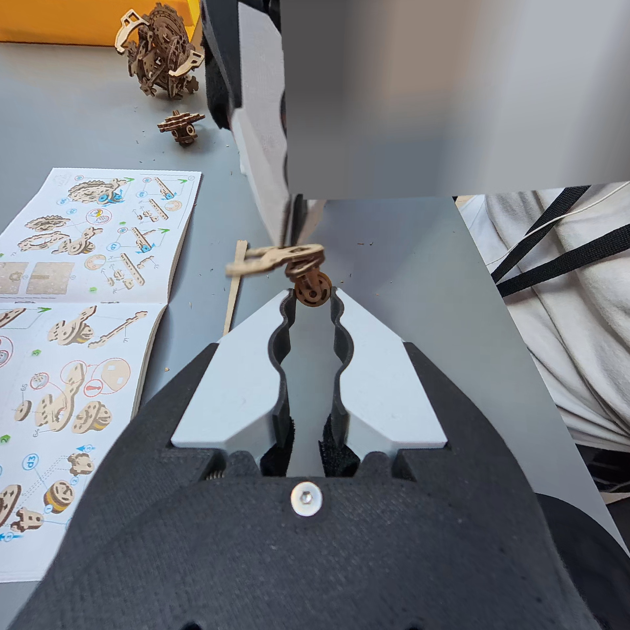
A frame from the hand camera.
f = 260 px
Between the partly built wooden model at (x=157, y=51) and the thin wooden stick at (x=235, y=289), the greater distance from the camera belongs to the partly built wooden model.
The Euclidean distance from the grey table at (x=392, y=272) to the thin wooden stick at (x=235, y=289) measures 13 cm.
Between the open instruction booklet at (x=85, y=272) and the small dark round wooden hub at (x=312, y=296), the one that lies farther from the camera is the open instruction booklet.
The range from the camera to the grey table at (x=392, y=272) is 22 cm.
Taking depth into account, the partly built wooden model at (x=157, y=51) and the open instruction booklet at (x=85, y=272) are 30 cm apart.
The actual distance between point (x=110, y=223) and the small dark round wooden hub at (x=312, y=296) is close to 20 cm.
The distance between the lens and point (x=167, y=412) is 7 cm.
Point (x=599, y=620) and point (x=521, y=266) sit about 23 cm from each other.
